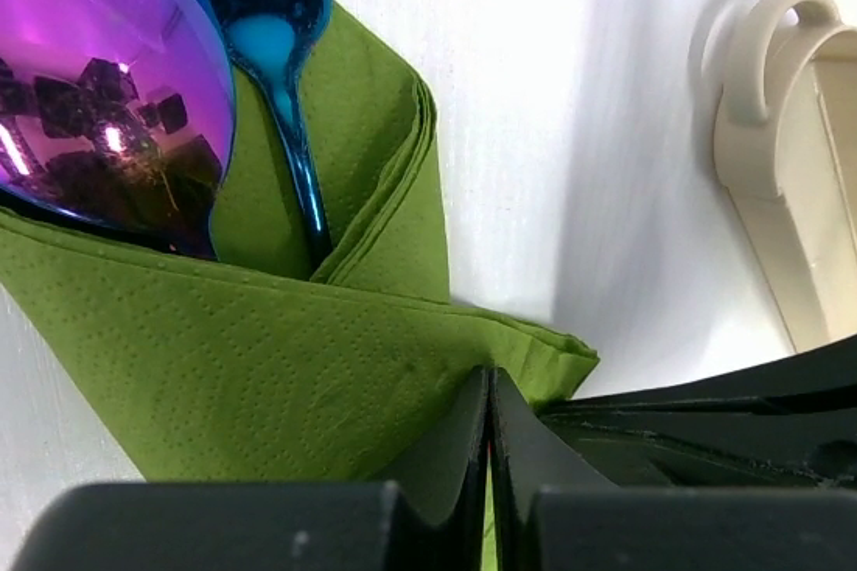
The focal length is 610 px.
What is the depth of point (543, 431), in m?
0.11
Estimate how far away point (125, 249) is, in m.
0.08
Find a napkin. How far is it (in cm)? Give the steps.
Pixel: (246, 366)
Opposite edges: (100, 415), (442, 207)
Apparent span = sqrt((442 - 100)^2 + (415 - 207)^2) = 400 px
Physical span: about 6.9 cm
Depth = focal length * physical span / apparent span = 610 * 6.9 / 400 = 10.5 cm
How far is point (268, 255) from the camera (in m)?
0.10
